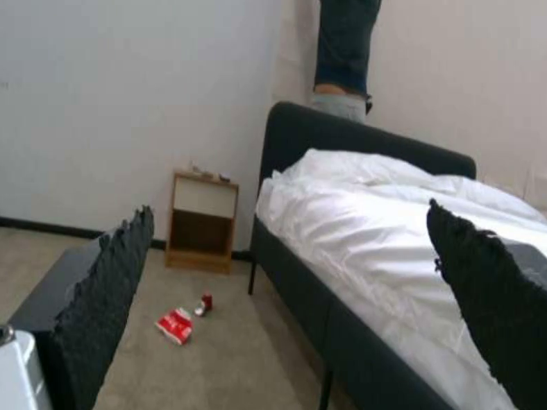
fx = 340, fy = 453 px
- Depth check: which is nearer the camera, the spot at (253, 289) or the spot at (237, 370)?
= spot at (237, 370)
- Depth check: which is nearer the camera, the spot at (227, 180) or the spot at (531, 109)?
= spot at (227, 180)
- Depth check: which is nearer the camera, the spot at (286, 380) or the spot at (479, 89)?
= spot at (286, 380)
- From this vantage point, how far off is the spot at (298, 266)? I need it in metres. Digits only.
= 1.23
